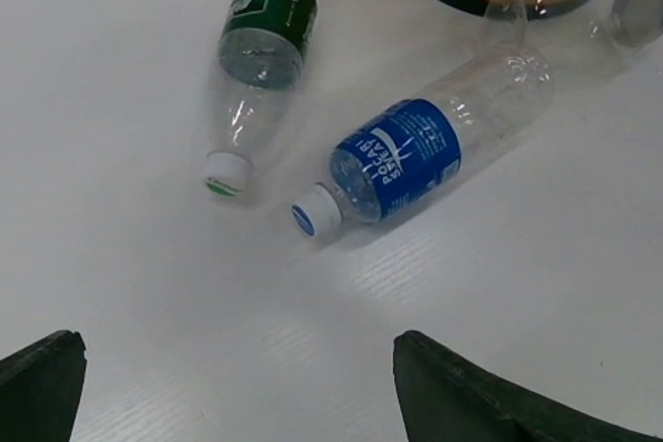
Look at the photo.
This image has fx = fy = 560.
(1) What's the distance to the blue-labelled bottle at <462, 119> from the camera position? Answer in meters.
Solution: 0.37 m
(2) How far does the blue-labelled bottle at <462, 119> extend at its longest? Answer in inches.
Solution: 8 in
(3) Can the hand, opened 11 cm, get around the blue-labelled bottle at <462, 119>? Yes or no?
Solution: Yes
